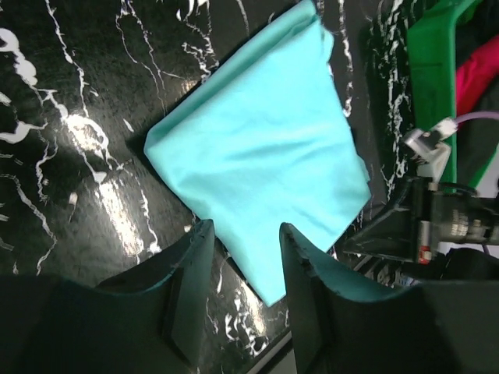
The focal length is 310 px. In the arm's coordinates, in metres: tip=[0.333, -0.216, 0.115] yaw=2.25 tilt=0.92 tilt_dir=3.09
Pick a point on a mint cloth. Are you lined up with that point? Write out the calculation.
Mint cloth: at (255, 152)
Going straight down, the gripper lands at: (153, 189)
Gap right in the picture ≈ 0.083 m
Gap up in the picture ≈ 0.025 m
Picture right, in the arm's axes = (cos(yaw), sin(yaw)) = (cos(2.25), sin(2.25)) = (-0.628, 0.778)
Picture up, in the arm's axes = (-sin(yaw), cos(yaw)) = (-0.778, -0.628)
Move = gap right × picture right + gap up × picture up = 0.083 × (-0.628, 0.778) + 0.025 × (-0.778, -0.628) = (-0.072, 0.049) m
New position = tip + move = (0.333, -0.216) + (-0.072, 0.049) = (0.261, -0.167) m
Length of the move = √((-0.072)² + 0.049²) = 0.087 m
Lined up (within 0.02 m)? 0.087 ≥ 0.02, so no
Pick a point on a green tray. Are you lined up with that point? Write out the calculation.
Green tray: at (432, 35)
Going straight down, the gripper lands at: (153, 189)
Gap right in the picture ≈ 0.367 m
Gap up in the picture ≈ 0.163 m
Picture right, in the arm's axes = (cos(yaw), sin(yaw)) = (cos(2.25), sin(2.25)) = (-0.628, 0.778)
Picture up, in the arm's axes = (-sin(yaw), cos(yaw)) = (-0.778, -0.628)
Move = gap right × picture right + gap up × picture up = 0.367 × (-0.628, 0.778) + 0.163 × (-0.778, -0.628) = (-0.357, 0.183) m
New position = tip + move = (0.333, -0.216) + (-0.357, 0.183) = (-0.024, -0.033) m
Length of the move = √((-0.357)² + 0.183²) = 0.401 m
Lined up (within 0.02 m)? 0.401 ≥ 0.02, so no
